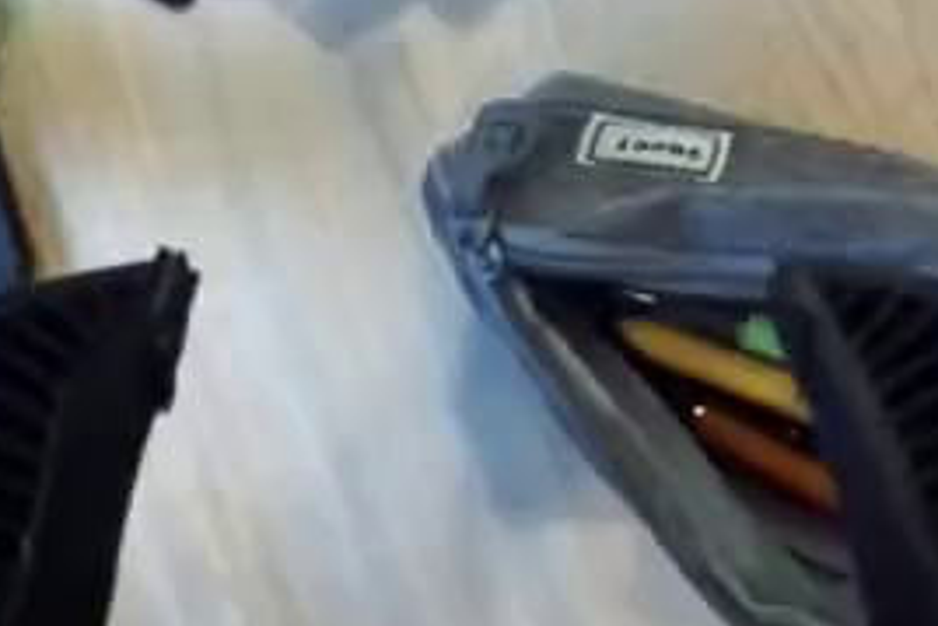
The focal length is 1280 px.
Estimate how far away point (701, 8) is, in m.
0.37
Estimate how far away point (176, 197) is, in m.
0.42
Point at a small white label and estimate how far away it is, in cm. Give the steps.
Position in the image: (621, 141)
Opposite edges: (584, 138), (726, 156)
Apparent size = sqrt((726 - 584)^2 + (156 - 138)^2) = 143 px
Physical size: about 3.6 cm
Depth = focal length * physical size / apparent size = 1280 * 3.6 / 143 = 32.2 cm
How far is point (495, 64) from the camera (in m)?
0.39
